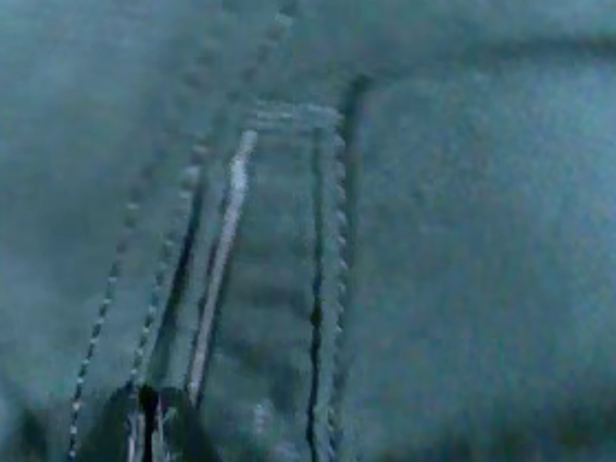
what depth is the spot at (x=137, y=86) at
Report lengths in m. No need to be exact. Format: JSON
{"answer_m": 0.14}

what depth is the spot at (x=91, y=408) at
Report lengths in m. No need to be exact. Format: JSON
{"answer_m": 0.14}

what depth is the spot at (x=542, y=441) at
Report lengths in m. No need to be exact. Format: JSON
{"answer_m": 0.16}

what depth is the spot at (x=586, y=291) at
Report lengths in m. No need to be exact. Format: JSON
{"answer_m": 0.16}

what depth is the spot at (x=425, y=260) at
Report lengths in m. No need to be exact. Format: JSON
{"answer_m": 0.16}

